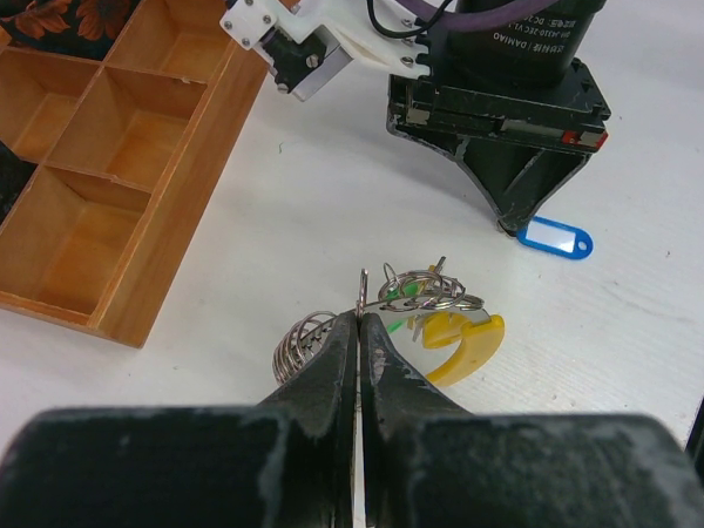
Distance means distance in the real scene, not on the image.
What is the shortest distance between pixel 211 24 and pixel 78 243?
7.82 inches

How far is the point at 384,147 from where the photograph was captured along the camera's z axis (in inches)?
12.85

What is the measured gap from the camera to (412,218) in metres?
0.302

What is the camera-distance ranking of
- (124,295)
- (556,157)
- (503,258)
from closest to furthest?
(556,157), (124,295), (503,258)

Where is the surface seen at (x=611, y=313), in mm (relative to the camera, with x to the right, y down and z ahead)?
(154, 30, 265)

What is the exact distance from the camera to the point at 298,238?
0.306 meters

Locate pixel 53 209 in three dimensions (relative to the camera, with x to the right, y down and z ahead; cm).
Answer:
(-19.6, -3.6, 30.4)

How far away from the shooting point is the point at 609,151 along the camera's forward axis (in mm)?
307

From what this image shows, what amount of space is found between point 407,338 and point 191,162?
0.174m

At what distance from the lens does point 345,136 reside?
33.4 cm

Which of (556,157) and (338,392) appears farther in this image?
(556,157)

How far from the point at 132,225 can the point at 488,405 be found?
0.259m

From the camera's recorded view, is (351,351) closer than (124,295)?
Yes

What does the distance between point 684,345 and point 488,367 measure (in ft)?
0.370

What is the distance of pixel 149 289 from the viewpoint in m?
0.280

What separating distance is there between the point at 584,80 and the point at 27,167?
32.2 cm

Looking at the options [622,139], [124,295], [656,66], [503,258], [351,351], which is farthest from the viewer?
[656,66]

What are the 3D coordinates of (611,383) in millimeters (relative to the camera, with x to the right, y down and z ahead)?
(146, 67, 250)

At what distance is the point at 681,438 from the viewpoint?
0.236m

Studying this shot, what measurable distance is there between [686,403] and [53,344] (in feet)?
1.239

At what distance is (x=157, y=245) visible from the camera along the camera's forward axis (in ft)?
0.913

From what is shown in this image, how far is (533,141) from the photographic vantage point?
0.686 feet

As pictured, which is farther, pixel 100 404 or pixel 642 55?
pixel 642 55
